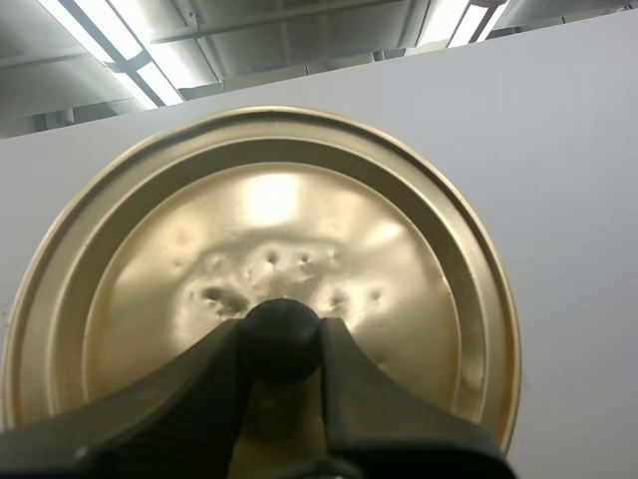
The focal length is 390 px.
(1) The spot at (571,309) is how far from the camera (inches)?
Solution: 15.6 inches.
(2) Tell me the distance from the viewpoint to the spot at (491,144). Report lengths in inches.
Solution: 16.5 inches.
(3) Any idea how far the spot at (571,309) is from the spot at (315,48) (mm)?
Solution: 1845 millimetres.
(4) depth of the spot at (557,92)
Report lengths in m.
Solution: 0.430 metres.
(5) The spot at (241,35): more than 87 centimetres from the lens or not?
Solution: Yes.
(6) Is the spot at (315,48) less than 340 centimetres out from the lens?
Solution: Yes.
